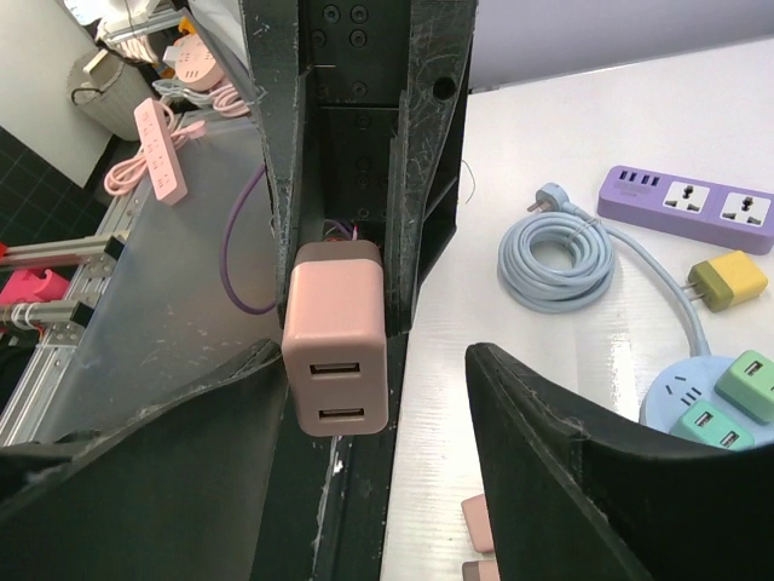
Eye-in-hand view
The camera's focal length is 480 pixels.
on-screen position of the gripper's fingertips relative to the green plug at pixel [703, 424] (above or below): above
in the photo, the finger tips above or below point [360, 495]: above
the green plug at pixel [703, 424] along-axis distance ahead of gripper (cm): 6
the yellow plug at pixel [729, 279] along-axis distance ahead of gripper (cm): 19
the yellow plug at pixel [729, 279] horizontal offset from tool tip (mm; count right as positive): +304
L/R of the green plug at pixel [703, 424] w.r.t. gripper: right
